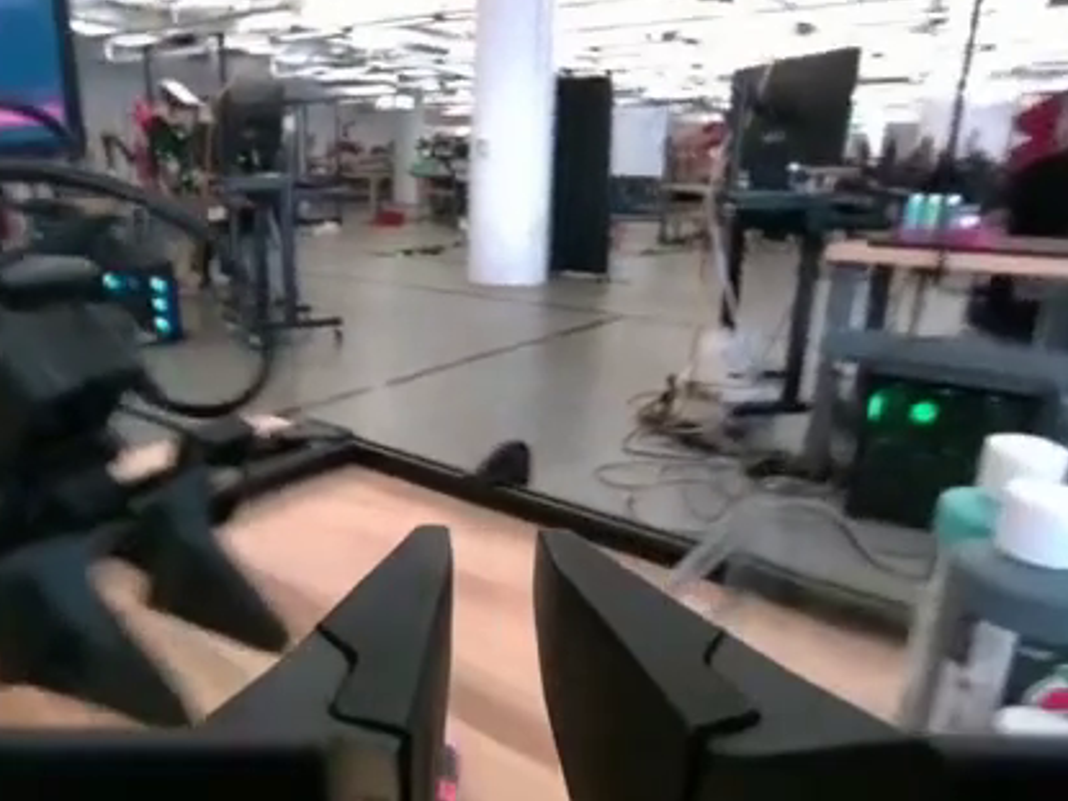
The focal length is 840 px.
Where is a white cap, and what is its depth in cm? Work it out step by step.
Pixel: (1051, 518)
Opposite edges: (1041, 564), (1057, 484)
Apparent size = sqrt((1057 - 1041)^2 + (564 - 484)^2) = 82 px
Real size ≈ 2.8 cm
Distance = focal length * real size / apparent size = 840 * 2.8 / 82 = 28.7 cm
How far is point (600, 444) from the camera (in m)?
3.36
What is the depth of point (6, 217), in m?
0.30
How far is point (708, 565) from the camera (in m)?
0.57
